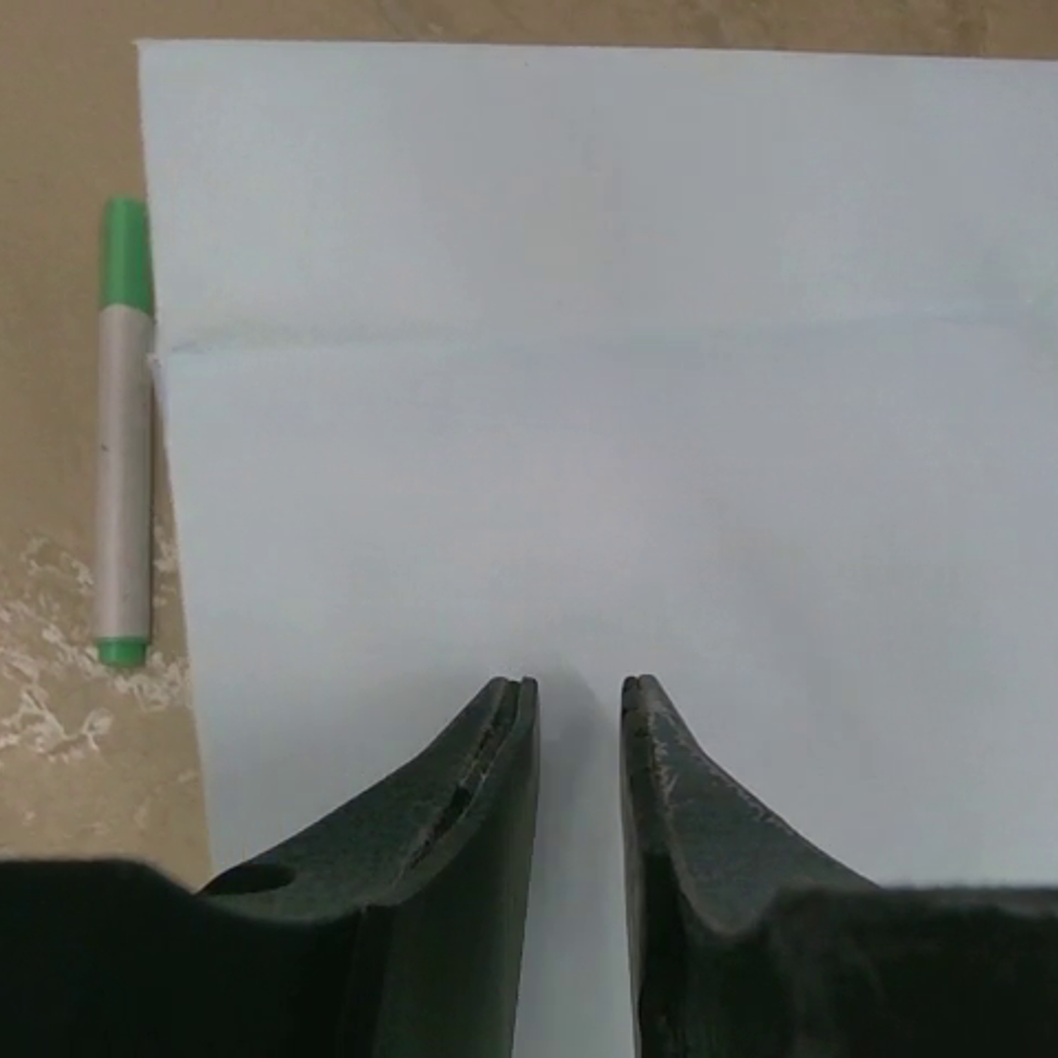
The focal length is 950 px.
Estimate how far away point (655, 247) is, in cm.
27.7
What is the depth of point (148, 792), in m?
0.243
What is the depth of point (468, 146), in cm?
27.2
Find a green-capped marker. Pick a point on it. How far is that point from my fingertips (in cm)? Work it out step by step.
Where the fingertips would meet: at (578, 692), depth ≈ 14.8 cm
Green-capped marker: at (122, 468), depth ≈ 24.3 cm
Ahead = object depth − fingertip depth = 24.3 − 14.8 = 9.5 cm
Right of the fingertips ≈ -12.2 cm
Down from the fingertips ≈ -4.2 cm
Straight-line distance = √(ahead² + right² + down²) = √(9.5² + (-12.2)² + (-4.2)²) = 16.0 cm
